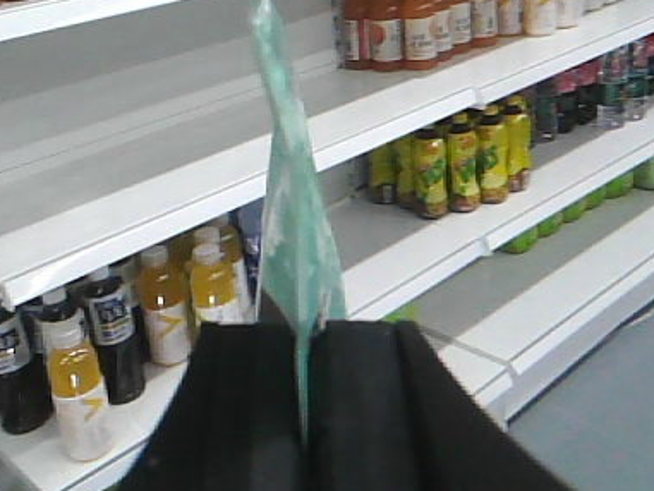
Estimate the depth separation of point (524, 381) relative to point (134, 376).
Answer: 1.5ft.
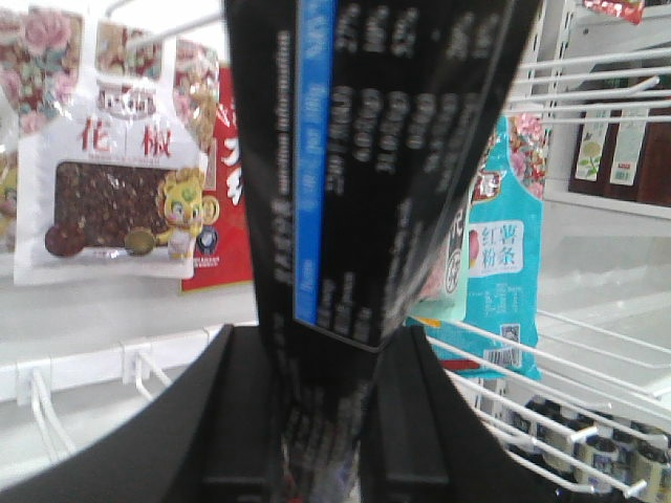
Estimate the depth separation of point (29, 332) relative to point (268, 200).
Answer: 1.3ft.
